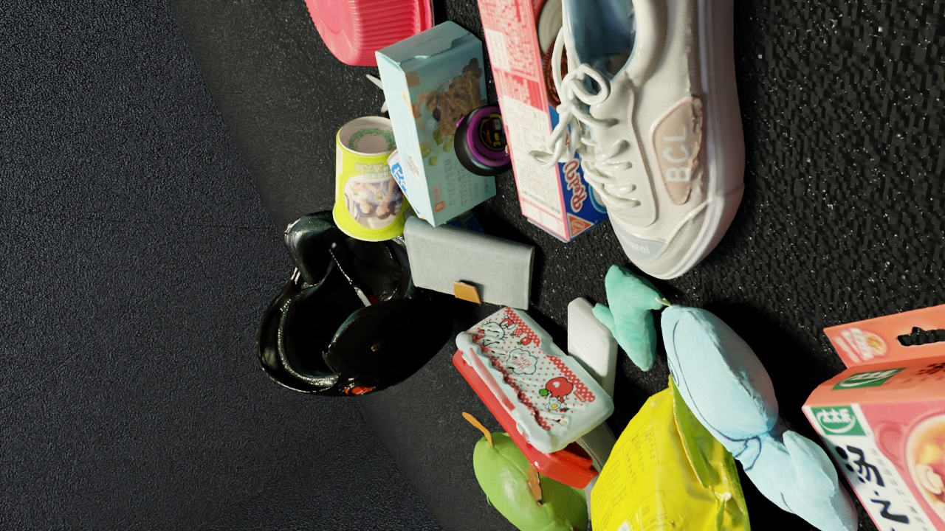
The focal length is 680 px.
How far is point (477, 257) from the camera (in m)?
0.672
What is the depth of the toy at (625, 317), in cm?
53.0
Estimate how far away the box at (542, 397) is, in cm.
66.1
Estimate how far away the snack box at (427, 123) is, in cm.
60.6
